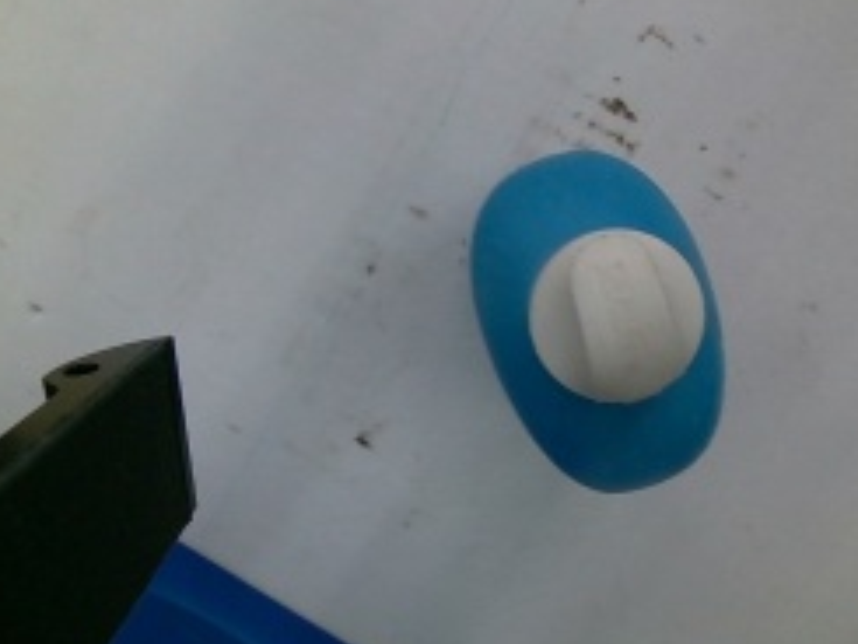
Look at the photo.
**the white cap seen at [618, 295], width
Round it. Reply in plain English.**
The physical width of the white cap seen at [618, 295] comes out to 3 cm.

